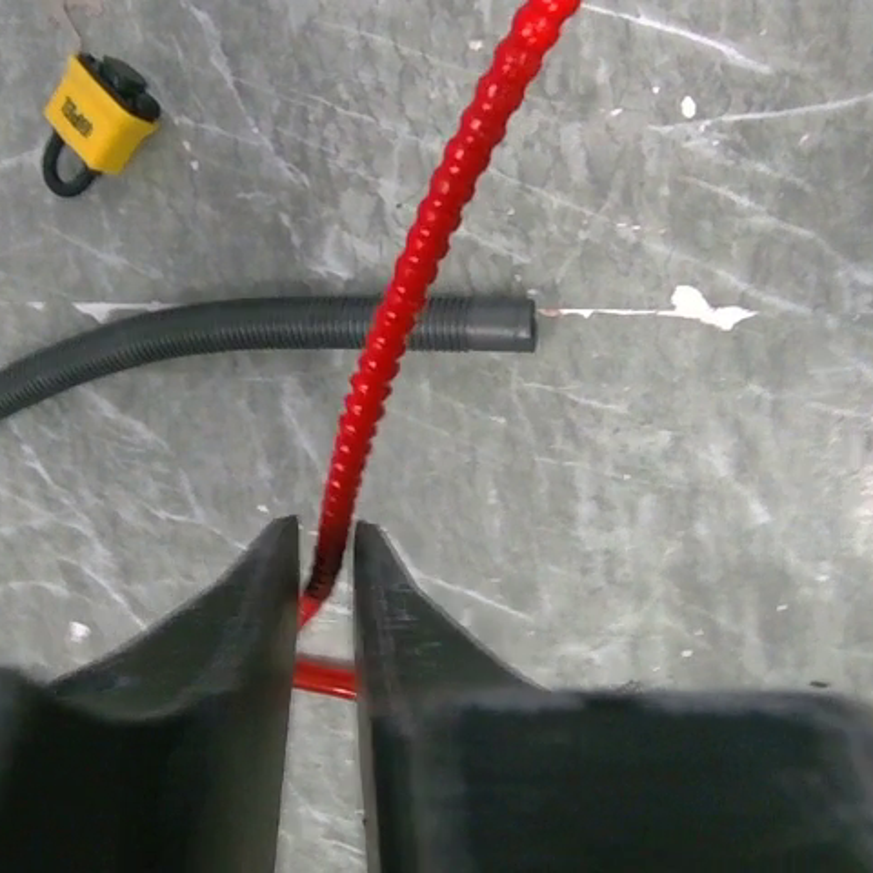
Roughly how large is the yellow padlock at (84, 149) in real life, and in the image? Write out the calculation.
Real span ≈ 7.1 cm
Edges: (62, 195), (127, 66)
Apparent span = sqrt((127 - 62)^2 + (195 - 66)^2) = 144 px
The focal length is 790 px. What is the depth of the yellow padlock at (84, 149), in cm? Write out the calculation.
Depth = focal length * real span / apparent span = 790 * 7.1 / 144 = 39.0 cm
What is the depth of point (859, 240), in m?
0.312
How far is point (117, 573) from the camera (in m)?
0.428
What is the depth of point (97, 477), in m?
0.425
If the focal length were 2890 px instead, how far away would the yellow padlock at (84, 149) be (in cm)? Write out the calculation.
Depth = focal length * real span / apparent span = 2890 * 7.1 / 144 = 142.5 cm
